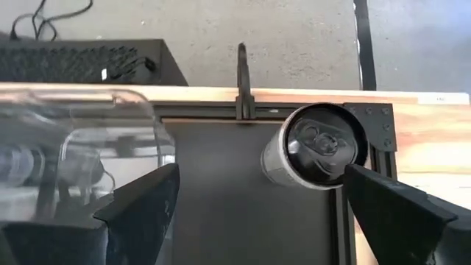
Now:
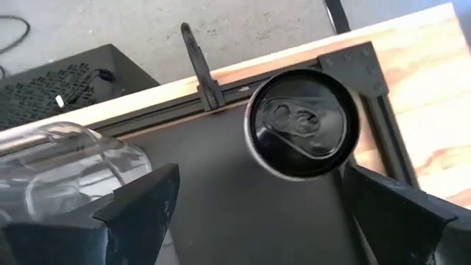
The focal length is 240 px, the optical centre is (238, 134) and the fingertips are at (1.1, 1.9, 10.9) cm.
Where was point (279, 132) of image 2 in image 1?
[306, 145]
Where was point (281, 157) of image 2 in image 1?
[302, 166]
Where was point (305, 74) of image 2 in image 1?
[335, 110]
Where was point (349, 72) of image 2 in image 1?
[367, 123]
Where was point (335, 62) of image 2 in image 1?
[357, 112]
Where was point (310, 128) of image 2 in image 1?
[329, 150]
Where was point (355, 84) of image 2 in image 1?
[369, 135]
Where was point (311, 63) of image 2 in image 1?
[337, 107]
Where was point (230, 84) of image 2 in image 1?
[264, 103]
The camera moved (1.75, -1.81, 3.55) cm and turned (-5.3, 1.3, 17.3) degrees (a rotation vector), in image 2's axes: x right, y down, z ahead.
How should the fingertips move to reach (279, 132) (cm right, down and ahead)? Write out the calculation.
Match in image 1: (306, 145)
Lens distortion: small
Corrected for the turn = (306, 145) rotated by (5.3, -1.3, -17.3) degrees = (297, 103)
Disparity in y = 103 - 132 = -29 px
Pixels from centre = 103 - 134 = -31 px
Depth = (focal length * move down - pixels from centre * move ahead) / disparity = (240 * (-1.81) - (-31) * 3.55) / (-29) = (-434.4 - (-110.05)) / (-29) = -324.35 / (-29) = 11.2 cm
Right of the camera = (x - centre x) * depth / focal length = (279 - 238) * 11.2 / 240 = 1.9 cm
Down from the camera = (y - centre y) * depth / focal length = (132 - 134) * 11.2 / 240 = -0.1 cm
Offset = (right, down, depth) - fingertips = (1.9, -0.1, 11.2) - (1.1, 1.9, 10.9) = (0.8, -2.0, 0.3) cm
Between the fingers? maybe
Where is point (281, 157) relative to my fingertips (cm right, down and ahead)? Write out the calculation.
Match in image 1: (302, 166)
Lens distortion: small
Corrected for the turn = (302, 166) rotated by (5.3, -1.3, -17.3) degrees = (299, 124)
Disparity in y = 124 - 157 = -33 px
Pixels from centre = 124 - 134 = -10 px
Depth = (focal length * move down - pixels from centre * move ahead) / disparity = (240 * (-1.81) - (-10) * 3.55) / (-33) = (-434.4 - (-35.5)) / (-33) = -398.9 / (-33) = 12.1 cm
Right of the camera = (x - centre x) * depth / focal length = (281 - 238) * 12.1 / 240 = 2.2 cm
Down from the camera = (y - centre y) * depth / focal length = (157 - 134) * 12.1 / 240 = 1.2 cm
Offset = (right, down, depth) - fingertips = (2.2, 1.2, 12.1) - (1.1, 1.9, 10.9) = (1.1, -0.7, 1.2) cm
Between the fingers? maybe
